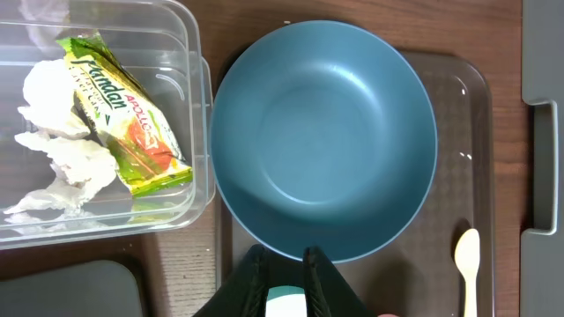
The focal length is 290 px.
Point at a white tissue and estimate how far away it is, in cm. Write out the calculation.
Location: (48, 83)
Edges: (34, 65), (59, 136)
Apparent size = √((59 - 34)² + (136 - 65)²) = 75 px
Real size ≈ 5.2 cm
Distance = focal length × real size / apparent size = 290 × 5.2 / 75 = 20.1 cm
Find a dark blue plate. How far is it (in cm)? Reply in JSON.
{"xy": [323, 141], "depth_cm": 28.5}
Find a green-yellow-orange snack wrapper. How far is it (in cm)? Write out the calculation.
Location: (126, 118)
Edges: (82, 37), (164, 188)
Apparent size = √((164 - 82)² + (188 - 37)²) = 172 px
Real size ≈ 12.3 cm
Distance = focal length × real size / apparent size = 290 × 12.3 / 172 = 20.7 cm
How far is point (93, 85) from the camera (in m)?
0.212
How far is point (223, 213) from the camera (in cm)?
26.4
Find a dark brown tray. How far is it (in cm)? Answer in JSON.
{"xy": [404, 280], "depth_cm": 30.5}
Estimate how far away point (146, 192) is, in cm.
24.0
